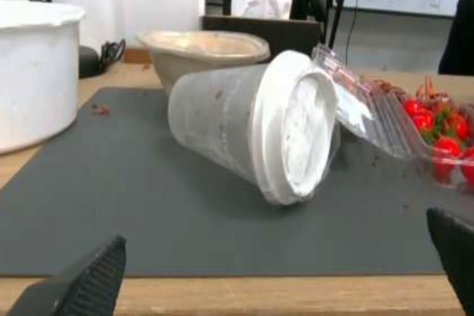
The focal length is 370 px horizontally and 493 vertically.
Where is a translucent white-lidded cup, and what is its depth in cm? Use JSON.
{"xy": [262, 121], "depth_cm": 24.6}
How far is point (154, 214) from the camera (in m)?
0.288
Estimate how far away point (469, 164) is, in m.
0.318
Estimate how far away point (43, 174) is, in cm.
33.2
